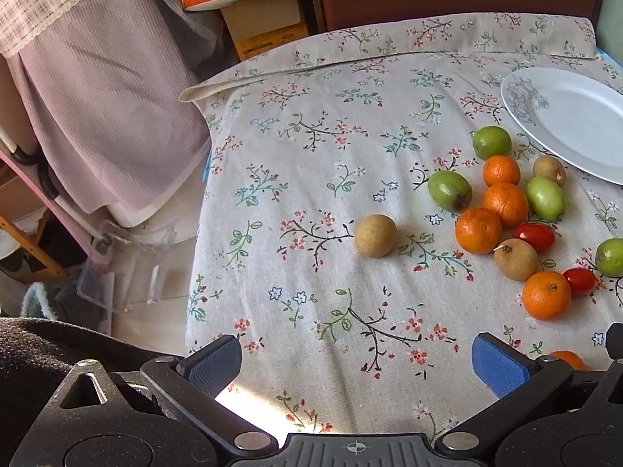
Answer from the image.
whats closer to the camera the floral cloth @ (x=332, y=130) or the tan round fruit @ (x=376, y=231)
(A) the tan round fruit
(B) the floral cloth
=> (A) the tan round fruit
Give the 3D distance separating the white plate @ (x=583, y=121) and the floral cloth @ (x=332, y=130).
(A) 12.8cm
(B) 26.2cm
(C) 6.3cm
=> (B) 26.2cm
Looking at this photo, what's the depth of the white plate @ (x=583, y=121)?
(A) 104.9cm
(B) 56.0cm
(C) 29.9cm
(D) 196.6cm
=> (C) 29.9cm
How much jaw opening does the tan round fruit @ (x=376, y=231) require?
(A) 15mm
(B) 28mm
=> (B) 28mm
